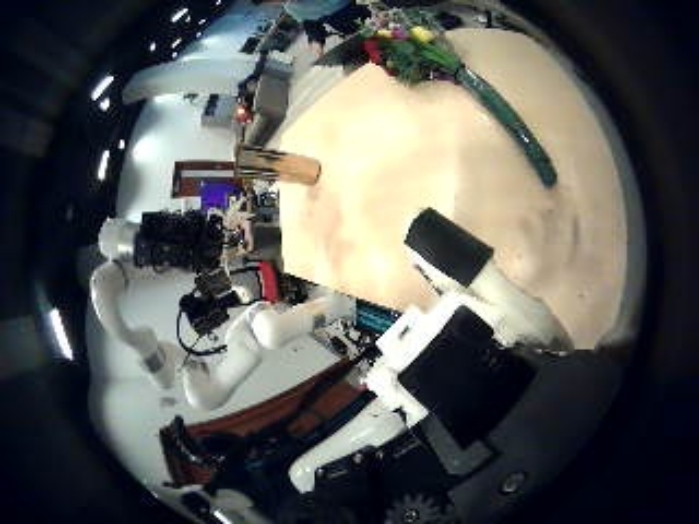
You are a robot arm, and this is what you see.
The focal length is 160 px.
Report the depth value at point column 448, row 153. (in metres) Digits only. 0.257
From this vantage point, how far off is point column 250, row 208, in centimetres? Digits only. 125.6
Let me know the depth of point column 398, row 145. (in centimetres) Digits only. 33.0
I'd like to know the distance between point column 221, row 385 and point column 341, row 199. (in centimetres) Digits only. 64.2
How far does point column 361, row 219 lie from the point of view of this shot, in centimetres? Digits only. 44.3
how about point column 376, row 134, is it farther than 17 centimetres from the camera Yes.
